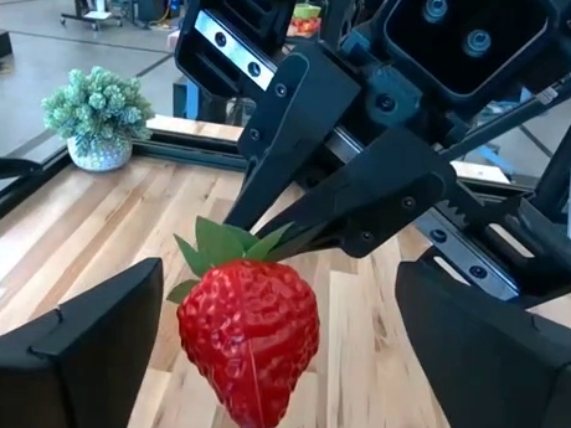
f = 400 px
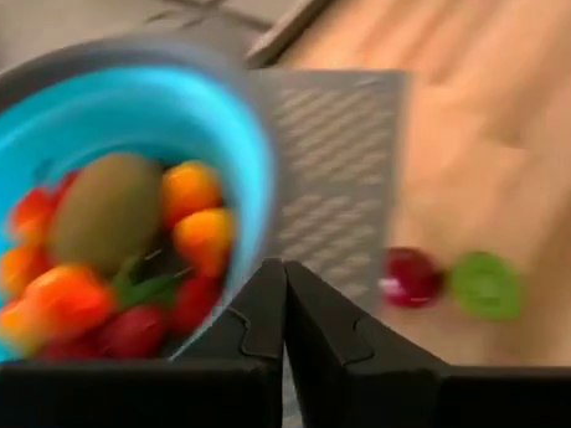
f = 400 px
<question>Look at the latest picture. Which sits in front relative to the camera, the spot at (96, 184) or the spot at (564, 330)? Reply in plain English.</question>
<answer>The spot at (96, 184) sits closer.</answer>
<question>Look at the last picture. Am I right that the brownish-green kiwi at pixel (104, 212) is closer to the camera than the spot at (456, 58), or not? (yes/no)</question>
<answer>yes</answer>
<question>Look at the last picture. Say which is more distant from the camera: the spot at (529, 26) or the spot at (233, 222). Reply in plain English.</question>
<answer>The spot at (529, 26) is further away.</answer>
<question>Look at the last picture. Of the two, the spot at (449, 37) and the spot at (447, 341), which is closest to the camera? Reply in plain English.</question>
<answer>Should be the spot at (447, 341).</answer>
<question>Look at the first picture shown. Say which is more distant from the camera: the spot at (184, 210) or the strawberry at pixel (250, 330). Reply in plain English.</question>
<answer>My answer is the spot at (184, 210).</answer>
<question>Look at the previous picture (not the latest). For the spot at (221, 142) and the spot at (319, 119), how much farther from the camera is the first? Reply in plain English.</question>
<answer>I'd say 55.2 cm.</answer>
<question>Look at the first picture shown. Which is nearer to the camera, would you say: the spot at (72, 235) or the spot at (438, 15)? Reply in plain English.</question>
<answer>Closer: the spot at (438, 15)</answer>
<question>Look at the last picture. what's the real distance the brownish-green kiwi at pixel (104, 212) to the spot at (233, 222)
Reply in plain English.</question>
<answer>About 6.2 cm, straight-line.</answer>
